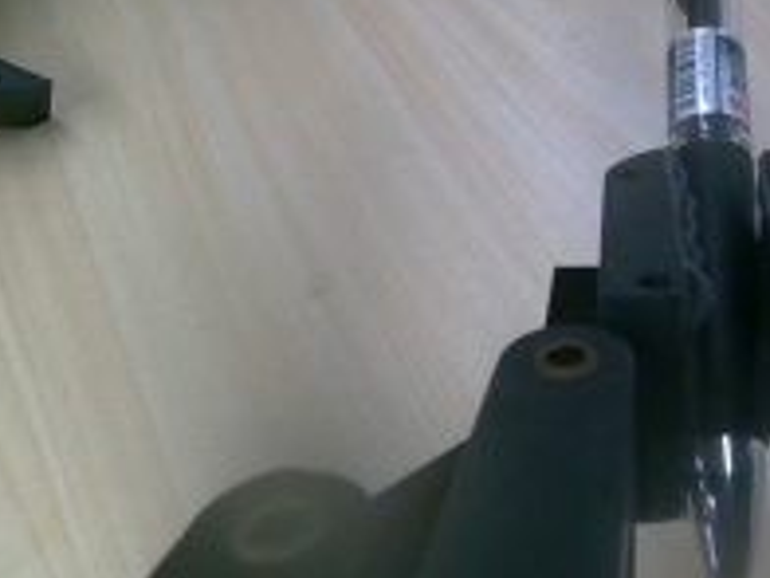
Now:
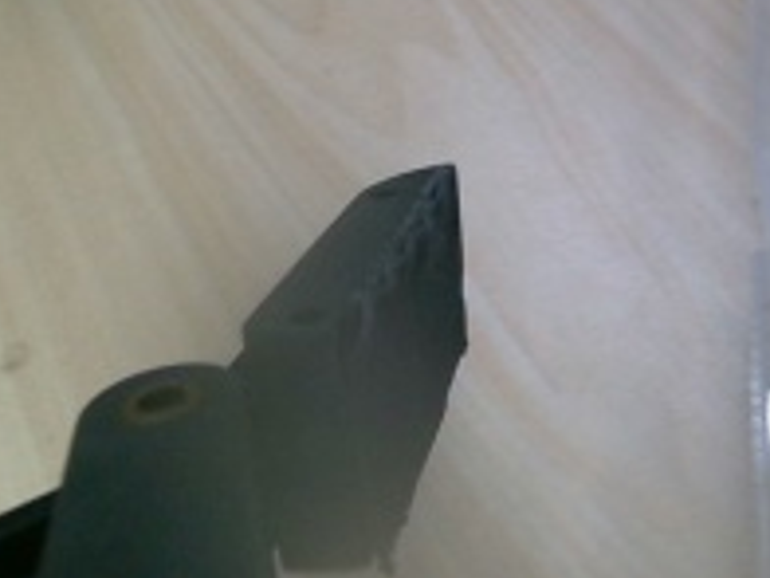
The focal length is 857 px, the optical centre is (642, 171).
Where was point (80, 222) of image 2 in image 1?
[360, 167]
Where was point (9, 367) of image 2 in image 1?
[316, 293]
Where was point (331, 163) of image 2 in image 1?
[590, 117]
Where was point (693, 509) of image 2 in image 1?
out of view
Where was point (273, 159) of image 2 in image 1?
[533, 113]
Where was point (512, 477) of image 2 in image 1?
out of view
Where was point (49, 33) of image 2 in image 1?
out of view
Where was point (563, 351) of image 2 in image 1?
out of view
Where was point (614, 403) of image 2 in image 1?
out of view
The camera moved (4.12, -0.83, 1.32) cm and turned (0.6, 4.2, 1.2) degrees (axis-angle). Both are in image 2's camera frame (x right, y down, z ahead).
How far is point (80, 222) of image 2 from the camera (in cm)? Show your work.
Match in image 1: (360, 167)
Lens distortion: small
Corrected for the turn = (360, 167) rotated by (-0.6, -4.2, -1.2) degrees = (289, 183)
Parallax in x = 289 − 80 = 209 px
Pixels from centre = 289 − 642 = -353 px
Depth = (focal length × move right − pixels from centre × move ahead) ÷ parallax = (857 × 4.12 − (-353) × 1.32) ÷ 209 = (3530.84 − (-465.96)) ÷ 209 = 3996.8 ÷ 209 = 19.1 cm
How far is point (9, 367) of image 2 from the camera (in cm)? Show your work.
Match in image 1: (316, 293)
Lens distortion: too large to triangulate
Depth ≈ 17.0 cm
